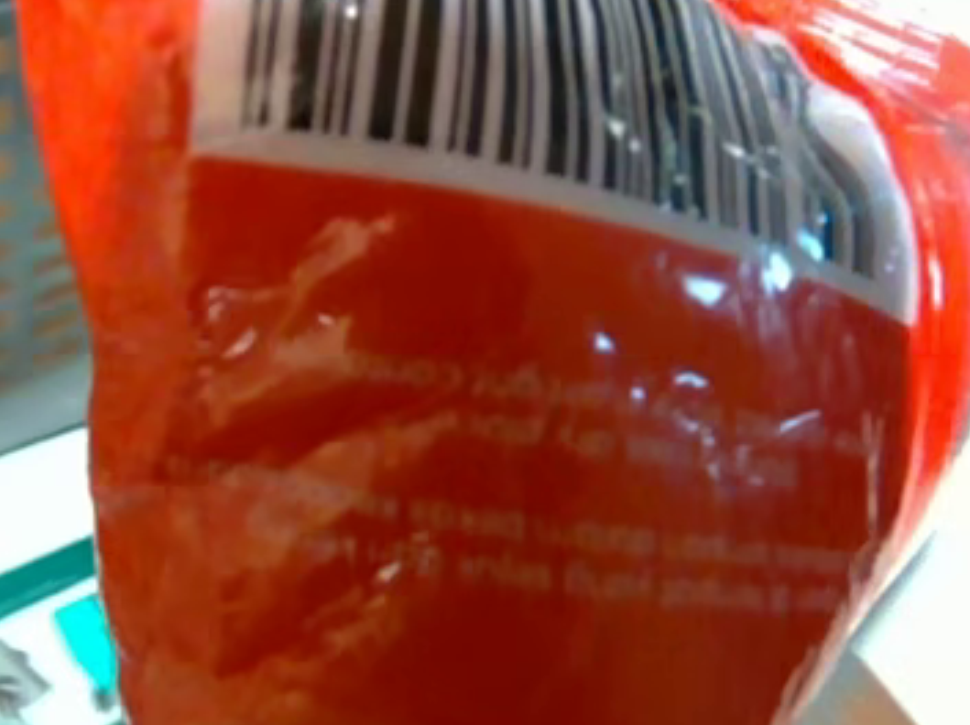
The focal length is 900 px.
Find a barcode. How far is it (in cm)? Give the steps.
Location: (559, 72)
Endpoints: (204, 13), (820, 130)
Size in the image = √((820 - 204)² + (130 - 13)²) = 627 px
Actual size ≈ 4.1 cm
Distance = focal length × actual size / size in the image = 900 × 4.1 / 627 = 5.9 cm
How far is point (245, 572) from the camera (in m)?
0.058
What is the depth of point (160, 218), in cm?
5.8
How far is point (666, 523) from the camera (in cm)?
5.4
